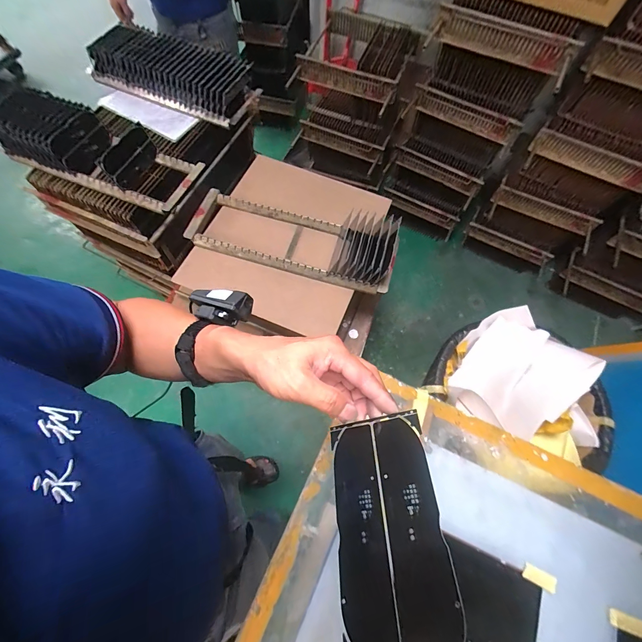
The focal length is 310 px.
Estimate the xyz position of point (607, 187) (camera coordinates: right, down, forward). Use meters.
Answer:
(1.101, -0.513, 1.179)

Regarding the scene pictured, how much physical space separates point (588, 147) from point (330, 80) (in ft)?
3.301

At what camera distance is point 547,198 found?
4.295 feet

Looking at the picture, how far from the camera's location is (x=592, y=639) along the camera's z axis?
0.442m

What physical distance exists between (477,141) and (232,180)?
3.322ft

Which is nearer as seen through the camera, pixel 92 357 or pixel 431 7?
pixel 92 357

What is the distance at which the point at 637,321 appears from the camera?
5.040 feet

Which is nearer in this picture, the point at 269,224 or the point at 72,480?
the point at 72,480

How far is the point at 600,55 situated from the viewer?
909mm

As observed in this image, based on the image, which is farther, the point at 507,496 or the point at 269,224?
the point at 269,224

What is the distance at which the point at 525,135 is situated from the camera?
1.450m

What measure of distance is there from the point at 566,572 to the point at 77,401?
0.695 m

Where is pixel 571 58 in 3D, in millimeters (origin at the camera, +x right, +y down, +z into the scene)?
(746, -783, 913)

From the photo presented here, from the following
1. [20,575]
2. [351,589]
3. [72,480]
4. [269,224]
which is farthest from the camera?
[269,224]

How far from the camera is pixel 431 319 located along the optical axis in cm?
160.9

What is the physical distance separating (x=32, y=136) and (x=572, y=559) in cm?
135.6

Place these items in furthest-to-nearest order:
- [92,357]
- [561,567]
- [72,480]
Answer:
[561,567] > [92,357] > [72,480]

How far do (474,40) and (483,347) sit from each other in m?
0.991

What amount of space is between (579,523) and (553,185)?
4.250ft

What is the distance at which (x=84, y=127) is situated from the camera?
794 millimetres

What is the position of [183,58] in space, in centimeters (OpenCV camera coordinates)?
(-39.2, -74.9, 87.3)

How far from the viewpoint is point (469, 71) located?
3.511 ft

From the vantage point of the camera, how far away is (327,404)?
0.257 metres
